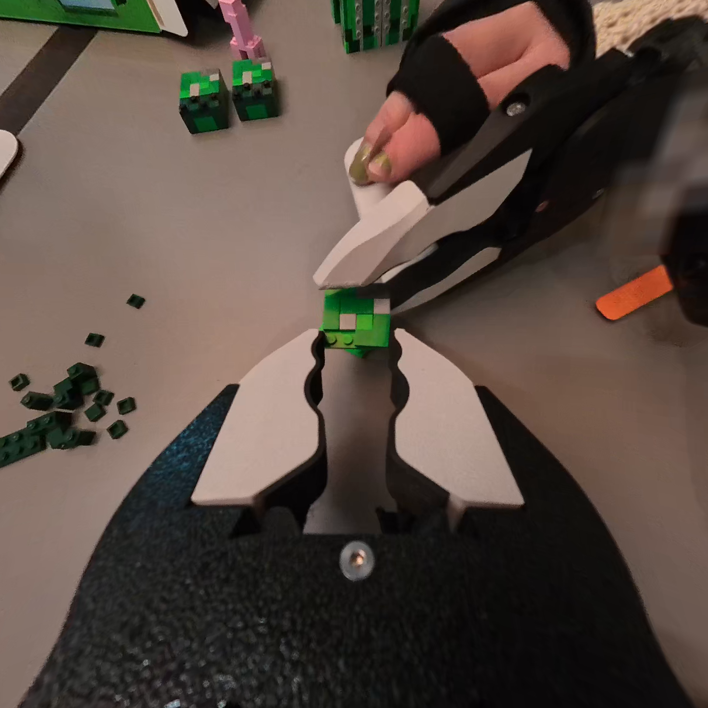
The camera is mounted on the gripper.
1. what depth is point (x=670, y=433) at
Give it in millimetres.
157 mm.
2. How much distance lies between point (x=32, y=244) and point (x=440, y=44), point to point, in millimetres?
295 mm.
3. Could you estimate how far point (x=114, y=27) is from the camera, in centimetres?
29.6 cm.
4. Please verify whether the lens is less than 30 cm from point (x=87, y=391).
Yep.
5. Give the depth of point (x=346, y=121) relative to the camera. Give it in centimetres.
24.4 cm.
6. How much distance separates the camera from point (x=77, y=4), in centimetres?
28.5 cm.
